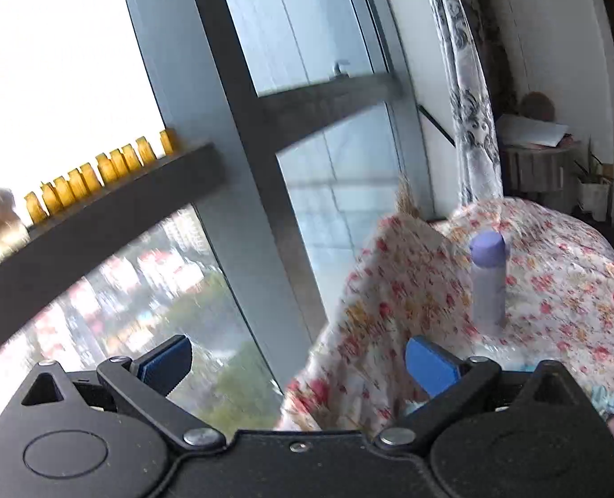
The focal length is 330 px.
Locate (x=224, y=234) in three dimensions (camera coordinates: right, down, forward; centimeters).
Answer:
(-12.1, -2.2, 48.4)

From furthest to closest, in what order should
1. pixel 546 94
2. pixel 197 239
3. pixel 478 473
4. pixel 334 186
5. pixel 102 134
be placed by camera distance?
pixel 334 186 → pixel 546 94 → pixel 197 239 → pixel 102 134 → pixel 478 473

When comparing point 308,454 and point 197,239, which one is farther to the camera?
point 197,239

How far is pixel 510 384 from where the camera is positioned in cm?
7.8

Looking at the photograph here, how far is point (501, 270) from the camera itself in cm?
44.7

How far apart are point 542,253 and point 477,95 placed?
53.0 centimetres

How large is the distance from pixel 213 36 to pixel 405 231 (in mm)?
434

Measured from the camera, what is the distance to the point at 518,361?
15.96 inches

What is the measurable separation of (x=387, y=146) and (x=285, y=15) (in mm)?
761

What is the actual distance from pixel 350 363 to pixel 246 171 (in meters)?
0.26

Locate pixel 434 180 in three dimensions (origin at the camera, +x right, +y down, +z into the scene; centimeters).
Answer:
(57.3, -31.1, 141.0)

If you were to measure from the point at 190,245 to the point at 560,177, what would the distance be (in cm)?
105.2

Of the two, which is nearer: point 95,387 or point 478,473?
point 478,473

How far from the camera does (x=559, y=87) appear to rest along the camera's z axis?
2.840ft

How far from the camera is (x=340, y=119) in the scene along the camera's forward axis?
77.7cm

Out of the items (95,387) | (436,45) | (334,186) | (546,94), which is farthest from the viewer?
(334,186)

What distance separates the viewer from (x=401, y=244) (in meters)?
0.53

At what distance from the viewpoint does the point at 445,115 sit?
122.4cm

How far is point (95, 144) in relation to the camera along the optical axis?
0.35m

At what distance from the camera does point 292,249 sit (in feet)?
1.62

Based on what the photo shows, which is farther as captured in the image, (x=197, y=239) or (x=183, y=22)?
(x=197, y=239)

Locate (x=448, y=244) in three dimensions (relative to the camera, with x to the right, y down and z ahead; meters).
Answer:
(0.290, -0.012, 0.644)

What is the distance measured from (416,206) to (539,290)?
985 mm
